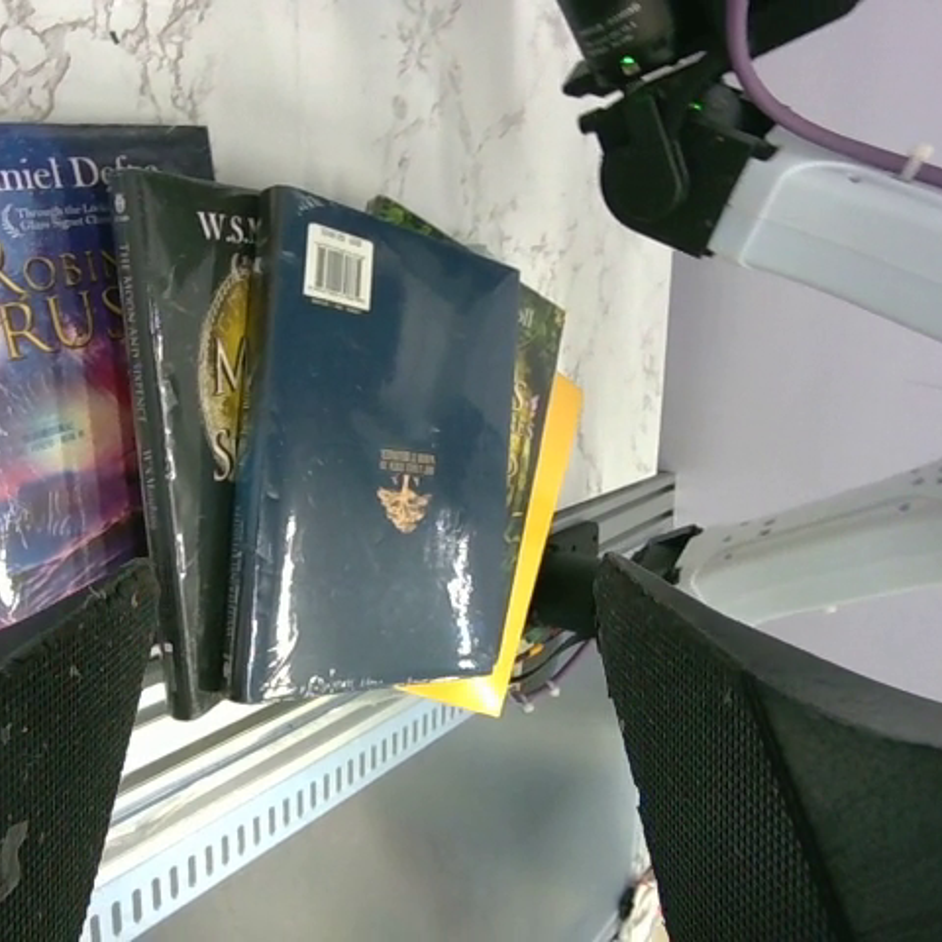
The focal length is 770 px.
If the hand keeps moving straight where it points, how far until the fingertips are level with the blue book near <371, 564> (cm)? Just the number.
11.2
